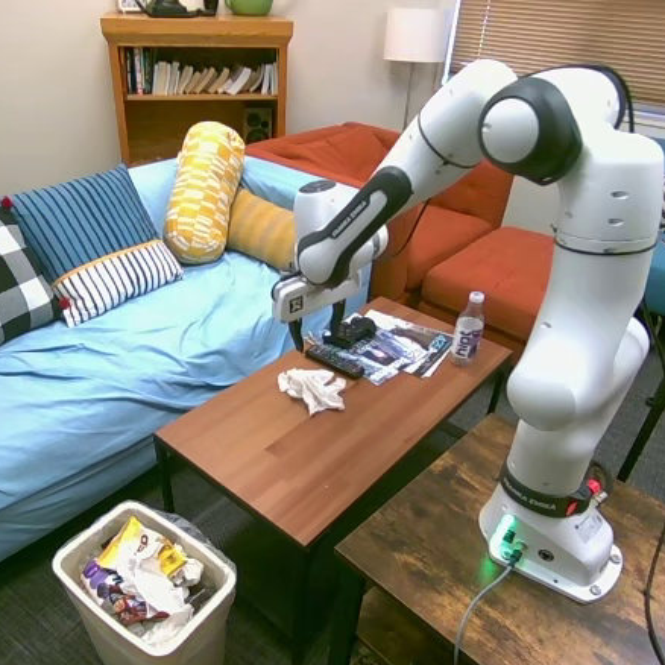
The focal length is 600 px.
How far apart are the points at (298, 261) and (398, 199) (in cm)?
21.0
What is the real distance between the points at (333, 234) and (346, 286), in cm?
28.3
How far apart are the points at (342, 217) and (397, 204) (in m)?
0.091
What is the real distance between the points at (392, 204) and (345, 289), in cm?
36.3
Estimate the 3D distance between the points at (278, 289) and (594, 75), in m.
0.597
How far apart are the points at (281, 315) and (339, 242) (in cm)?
25.1
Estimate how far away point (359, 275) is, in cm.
120.4
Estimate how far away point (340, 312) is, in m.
1.249
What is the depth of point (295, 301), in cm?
115.4
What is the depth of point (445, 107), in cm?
77.2
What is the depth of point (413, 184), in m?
0.843
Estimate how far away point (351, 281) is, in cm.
120.9
